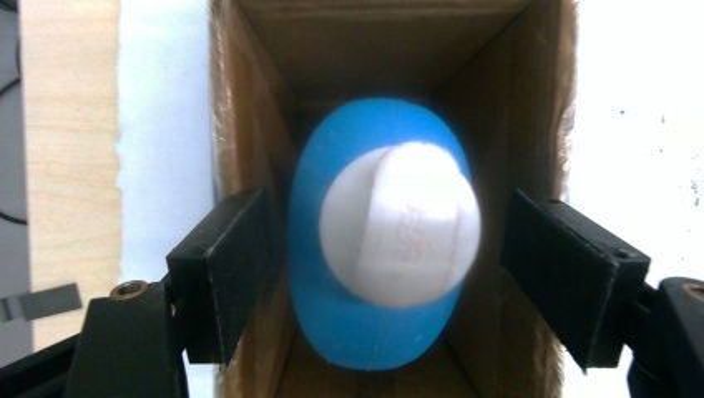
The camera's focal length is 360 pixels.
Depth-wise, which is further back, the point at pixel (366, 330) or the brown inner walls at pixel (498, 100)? The brown inner walls
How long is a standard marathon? A standard marathon is about 42.2 kilometres long.
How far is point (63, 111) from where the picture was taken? 0.280 meters
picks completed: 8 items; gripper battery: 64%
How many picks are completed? 8 items
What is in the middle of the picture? It is a rounded blue object with a shiny white round part on top.
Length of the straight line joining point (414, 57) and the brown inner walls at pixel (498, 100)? 0.039 meters
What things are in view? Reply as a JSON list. ["cardboard box", "blue object with a white round top", "black gripper fingers", "light wooden surface", "dark cable"]
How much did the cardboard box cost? Can't tell from the photo.
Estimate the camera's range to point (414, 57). 0.147 meters
